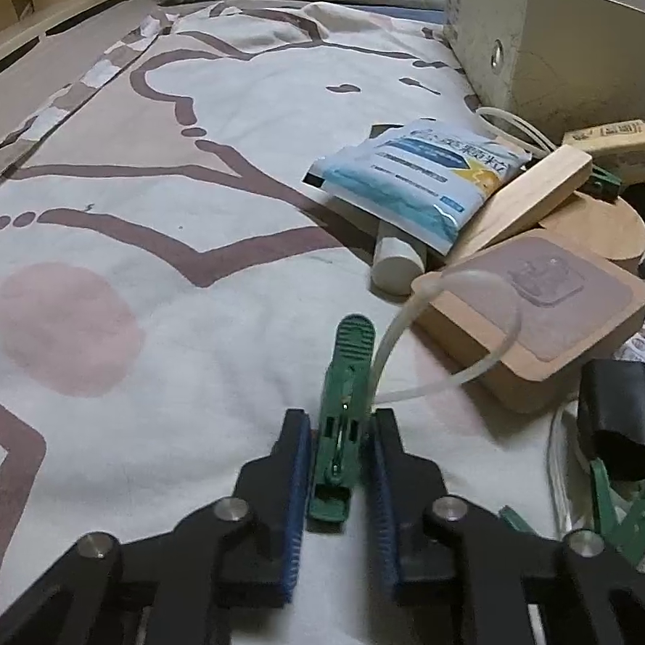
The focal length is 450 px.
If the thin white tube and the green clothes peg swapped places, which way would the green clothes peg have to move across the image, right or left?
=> Right.
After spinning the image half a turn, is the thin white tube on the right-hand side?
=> No.
